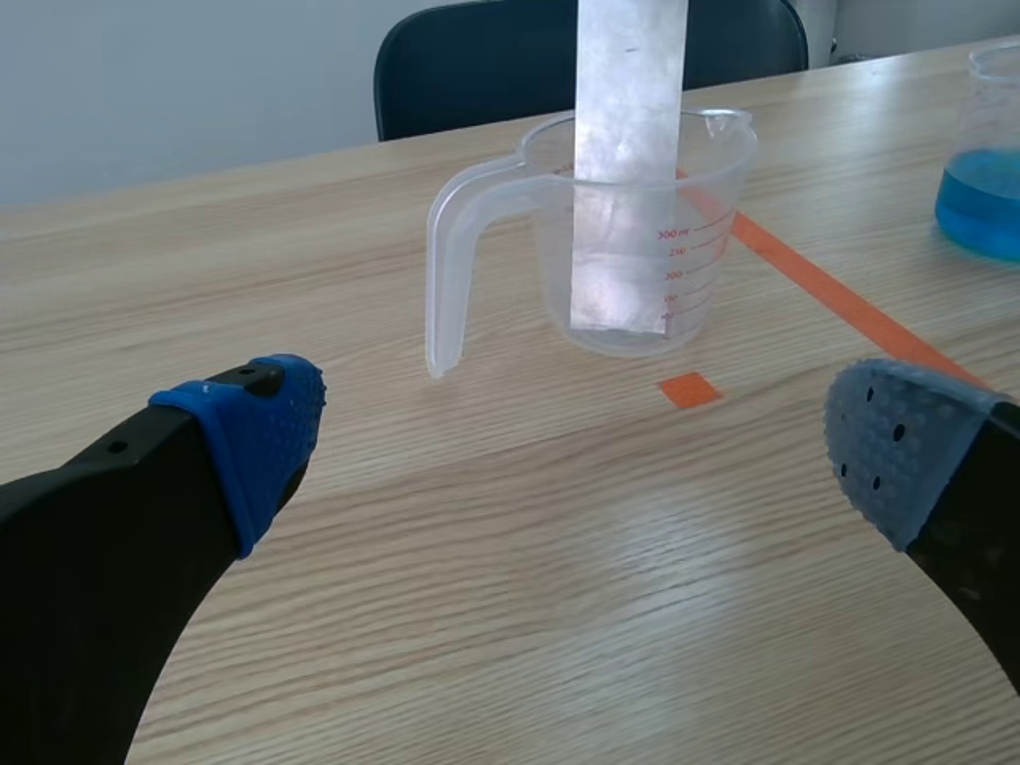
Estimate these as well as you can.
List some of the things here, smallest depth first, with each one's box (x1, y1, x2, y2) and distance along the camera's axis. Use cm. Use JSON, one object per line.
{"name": "clear plastic measuring cup", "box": [426, 110, 757, 378], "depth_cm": 24.9}
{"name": "beaker with blue liquid", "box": [936, 43, 1020, 260], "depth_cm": 31.6}
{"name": "dark chair", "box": [375, 0, 808, 140], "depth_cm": 59.8}

